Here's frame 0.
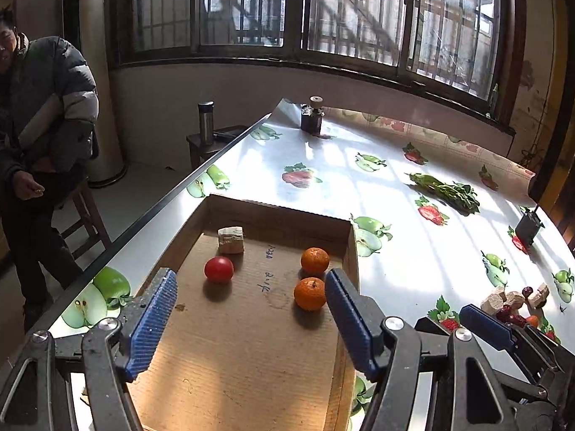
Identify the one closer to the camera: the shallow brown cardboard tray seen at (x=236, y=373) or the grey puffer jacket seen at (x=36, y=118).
The shallow brown cardboard tray.
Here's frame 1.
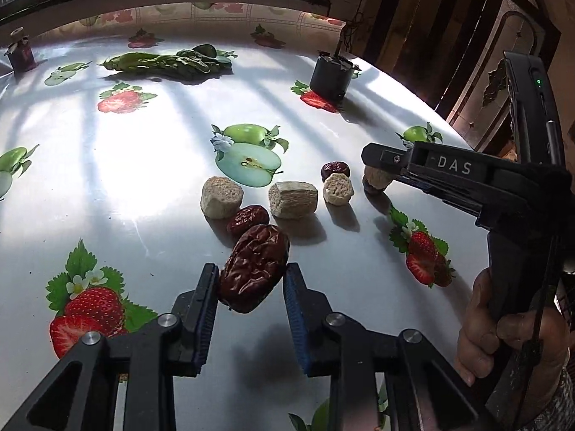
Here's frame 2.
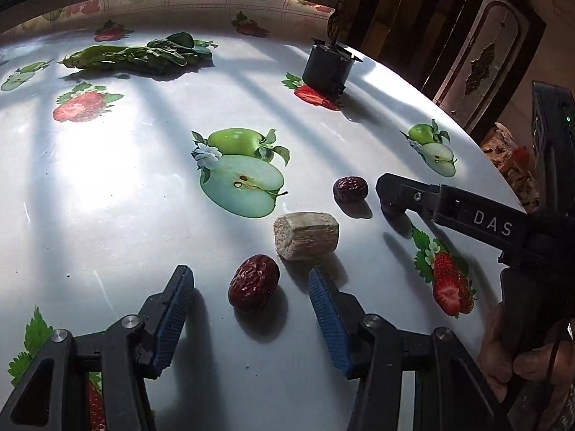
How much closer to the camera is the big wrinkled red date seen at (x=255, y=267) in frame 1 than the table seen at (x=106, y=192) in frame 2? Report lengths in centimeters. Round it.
3 cm.
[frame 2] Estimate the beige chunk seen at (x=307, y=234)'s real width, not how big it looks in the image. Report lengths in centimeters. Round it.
Roughly 4 cm.
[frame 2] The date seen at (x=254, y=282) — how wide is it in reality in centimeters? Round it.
Roughly 2 cm.
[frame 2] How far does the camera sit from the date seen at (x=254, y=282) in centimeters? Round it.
Roughly 12 cm.
